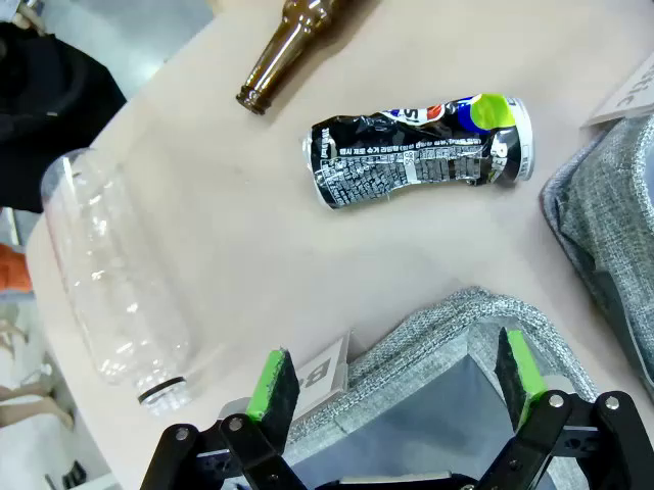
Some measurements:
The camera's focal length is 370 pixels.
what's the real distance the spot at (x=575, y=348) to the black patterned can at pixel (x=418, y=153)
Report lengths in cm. Around 16.7 cm.
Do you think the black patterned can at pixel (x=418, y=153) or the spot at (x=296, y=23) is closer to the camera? The black patterned can at pixel (x=418, y=153).
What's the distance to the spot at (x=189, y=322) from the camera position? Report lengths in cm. Around 28.6 cm.
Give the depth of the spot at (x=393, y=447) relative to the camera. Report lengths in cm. Around 22.7 cm.
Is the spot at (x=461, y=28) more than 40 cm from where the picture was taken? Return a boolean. False
